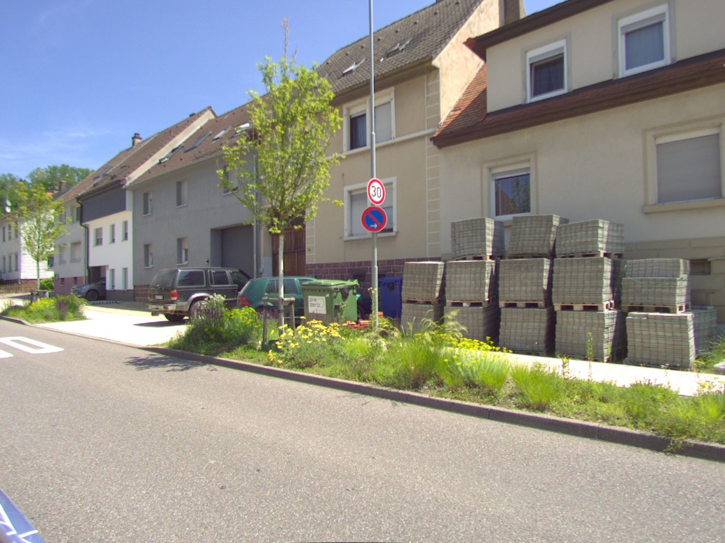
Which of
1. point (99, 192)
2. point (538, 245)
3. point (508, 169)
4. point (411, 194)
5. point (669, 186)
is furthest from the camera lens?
point (99, 192)

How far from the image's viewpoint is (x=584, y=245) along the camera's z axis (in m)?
8.35

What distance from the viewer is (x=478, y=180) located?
1217cm

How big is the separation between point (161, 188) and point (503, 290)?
65.1ft

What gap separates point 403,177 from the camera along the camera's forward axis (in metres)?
13.8

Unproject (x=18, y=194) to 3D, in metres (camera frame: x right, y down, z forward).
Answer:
(-13.61, -2.95, 17.51)

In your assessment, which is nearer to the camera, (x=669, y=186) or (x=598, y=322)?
(x=598, y=322)

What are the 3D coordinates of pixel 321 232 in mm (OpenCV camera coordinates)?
(-1468, -1358, 15993)

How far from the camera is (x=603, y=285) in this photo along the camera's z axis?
24.8 feet

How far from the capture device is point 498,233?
33.2 feet

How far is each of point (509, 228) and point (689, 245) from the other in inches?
142

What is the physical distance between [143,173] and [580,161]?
2431 centimetres

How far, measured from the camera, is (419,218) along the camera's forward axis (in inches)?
527

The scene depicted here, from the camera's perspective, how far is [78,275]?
3146 cm

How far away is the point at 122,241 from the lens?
26.9 meters

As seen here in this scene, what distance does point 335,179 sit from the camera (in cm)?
1550

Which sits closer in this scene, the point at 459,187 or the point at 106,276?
the point at 459,187

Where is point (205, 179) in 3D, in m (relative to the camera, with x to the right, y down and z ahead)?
(-7.24, -4.13, 20.70)

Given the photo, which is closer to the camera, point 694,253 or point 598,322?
point 598,322

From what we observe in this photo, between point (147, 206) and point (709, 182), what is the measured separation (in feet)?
81.5

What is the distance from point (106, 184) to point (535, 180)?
27248 mm

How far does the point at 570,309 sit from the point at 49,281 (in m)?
44.6

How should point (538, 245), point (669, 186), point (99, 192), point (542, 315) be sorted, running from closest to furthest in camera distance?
point (542, 315) → point (538, 245) → point (669, 186) → point (99, 192)
